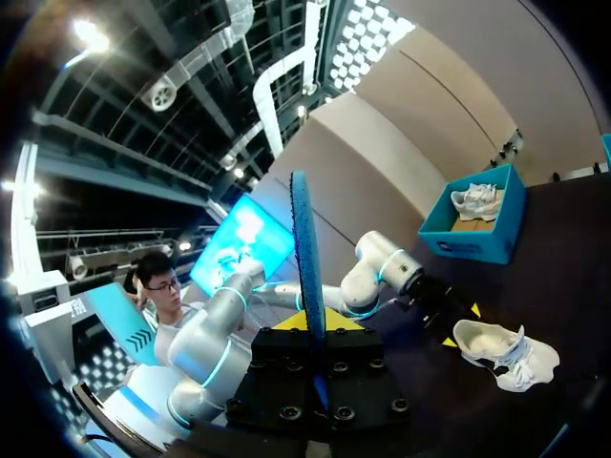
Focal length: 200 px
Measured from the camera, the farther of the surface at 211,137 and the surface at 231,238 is the surface at 211,137.
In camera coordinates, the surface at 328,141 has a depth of 5.4 ft.
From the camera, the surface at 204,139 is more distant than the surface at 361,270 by 15.2 ft.
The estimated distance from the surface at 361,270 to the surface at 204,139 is 22.0 ft.
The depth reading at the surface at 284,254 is 5.5 ft.
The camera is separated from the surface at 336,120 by 5.4 ft.
